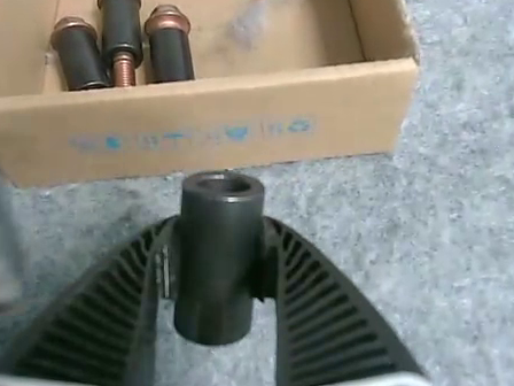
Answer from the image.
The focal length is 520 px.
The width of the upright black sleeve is 2.2 cm.
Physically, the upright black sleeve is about 4.1 cm in length.
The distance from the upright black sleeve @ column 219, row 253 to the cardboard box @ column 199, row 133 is 7.4 cm.
